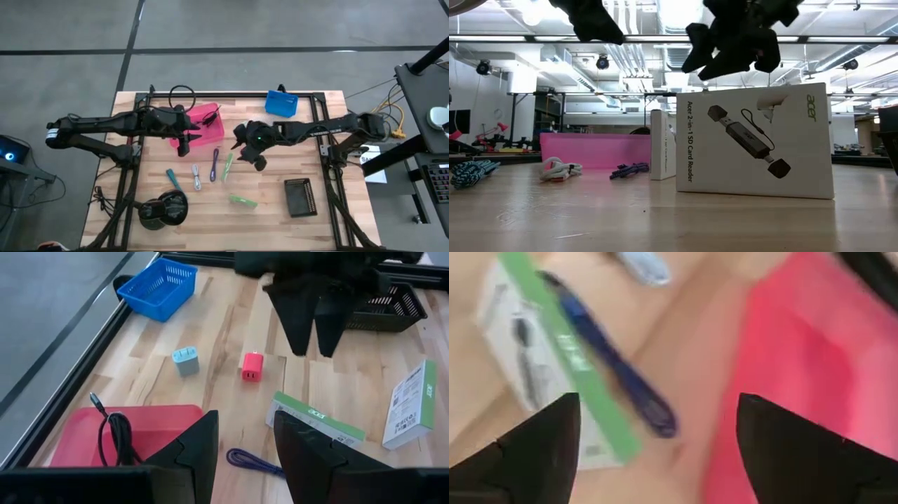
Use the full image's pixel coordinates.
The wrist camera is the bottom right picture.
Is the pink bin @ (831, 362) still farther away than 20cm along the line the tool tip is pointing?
yes
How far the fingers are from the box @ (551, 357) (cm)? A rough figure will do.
9cm, roughly.
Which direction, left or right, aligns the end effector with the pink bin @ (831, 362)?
Right, that's it.
